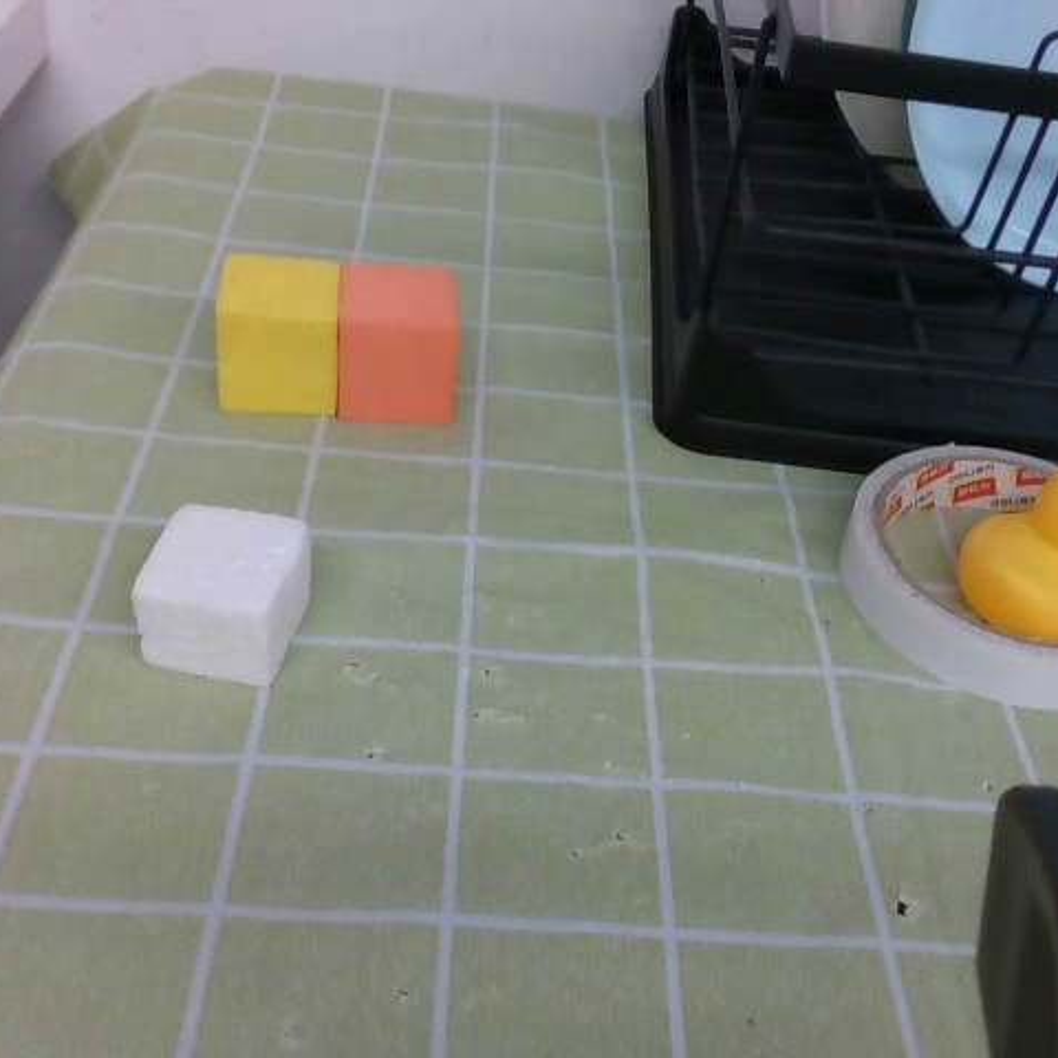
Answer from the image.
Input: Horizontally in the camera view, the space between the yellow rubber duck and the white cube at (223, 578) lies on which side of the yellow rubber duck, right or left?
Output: left
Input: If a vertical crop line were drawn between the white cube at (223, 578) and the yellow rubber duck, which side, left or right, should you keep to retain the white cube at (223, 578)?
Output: left
